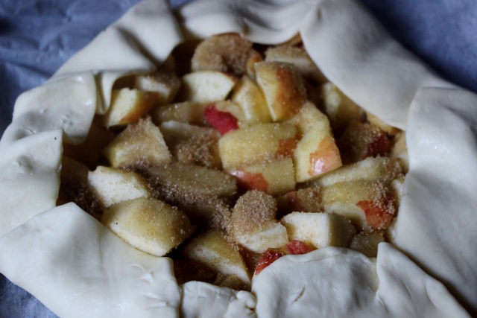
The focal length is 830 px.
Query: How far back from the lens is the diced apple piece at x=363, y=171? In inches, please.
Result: Roughly 14.4 inches.
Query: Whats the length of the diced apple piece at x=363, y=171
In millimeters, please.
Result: Probably 40 millimeters.
